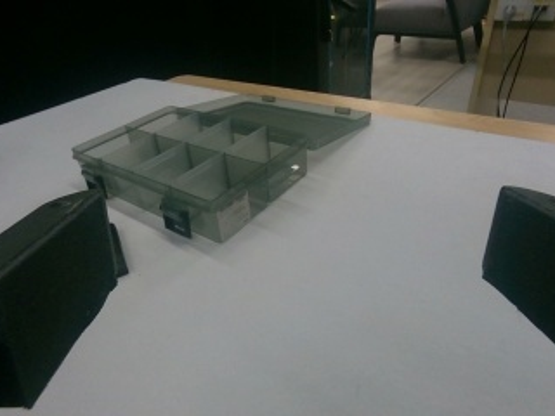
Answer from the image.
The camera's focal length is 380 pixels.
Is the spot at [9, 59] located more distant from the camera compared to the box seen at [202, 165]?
Yes.

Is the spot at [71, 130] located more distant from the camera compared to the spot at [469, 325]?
Yes.

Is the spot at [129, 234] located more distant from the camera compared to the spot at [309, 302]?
Yes.

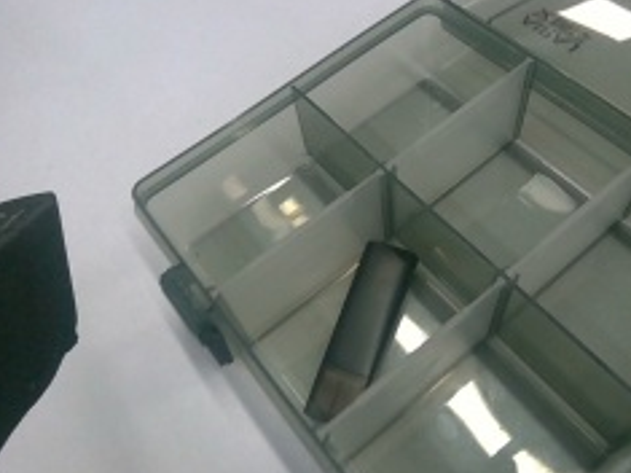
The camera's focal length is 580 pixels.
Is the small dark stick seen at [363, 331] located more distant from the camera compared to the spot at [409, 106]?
No.

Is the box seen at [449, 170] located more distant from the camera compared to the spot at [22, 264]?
Yes.

